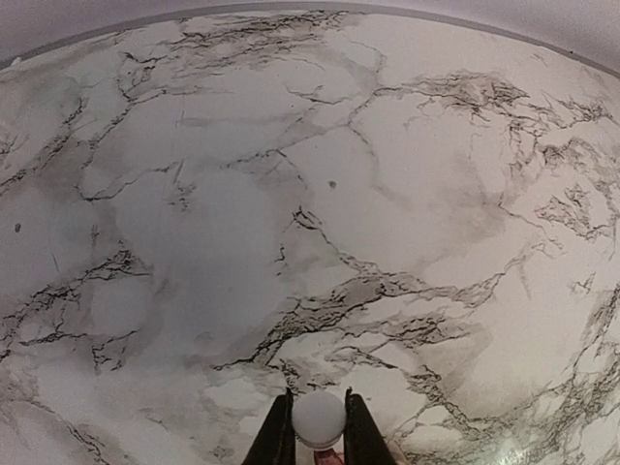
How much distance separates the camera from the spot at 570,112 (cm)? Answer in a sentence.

From the lens, the spot at 570,112 is about 20.7 cm away.

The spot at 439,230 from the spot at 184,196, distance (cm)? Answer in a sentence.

The vector from the spot at 439,230 to the spot at 184,196 has a length of 13.0 cm.

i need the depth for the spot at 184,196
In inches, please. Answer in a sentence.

The estimated depth of the spot at 184,196 from the camera is 5.9 in.

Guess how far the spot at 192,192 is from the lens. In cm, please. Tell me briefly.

The spot at 192,192 sits 15.0 cm from the camera.

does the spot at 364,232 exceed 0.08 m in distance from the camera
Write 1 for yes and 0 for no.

1

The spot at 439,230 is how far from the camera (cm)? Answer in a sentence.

Measured from the camera, the spot at 439,230 is 16.3 cm away.

